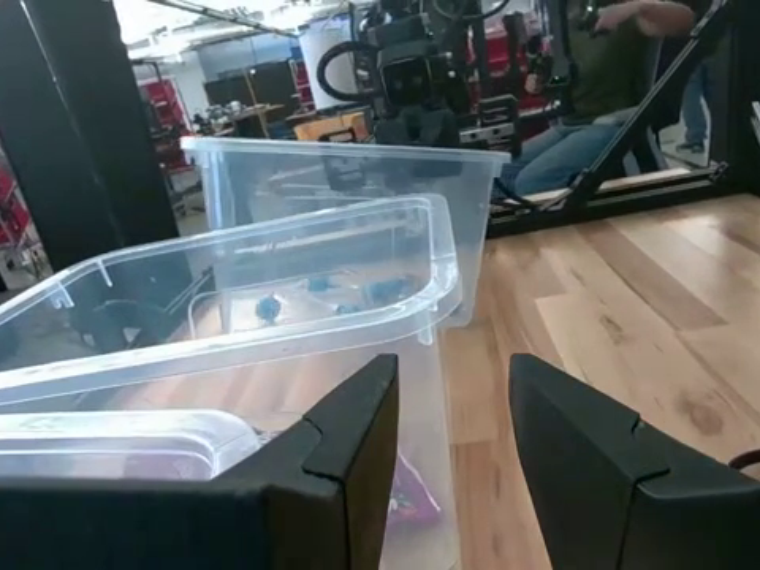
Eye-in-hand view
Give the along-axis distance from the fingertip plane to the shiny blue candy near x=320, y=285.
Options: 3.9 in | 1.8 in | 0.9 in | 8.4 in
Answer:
8.4 in
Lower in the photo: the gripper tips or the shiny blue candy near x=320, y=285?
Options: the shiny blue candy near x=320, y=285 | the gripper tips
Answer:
the gripper tips
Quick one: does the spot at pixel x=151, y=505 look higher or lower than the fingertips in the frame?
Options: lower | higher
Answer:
lower
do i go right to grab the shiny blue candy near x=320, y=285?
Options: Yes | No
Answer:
No
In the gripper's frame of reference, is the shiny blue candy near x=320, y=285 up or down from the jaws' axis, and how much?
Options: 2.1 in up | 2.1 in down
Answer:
2.1 in down
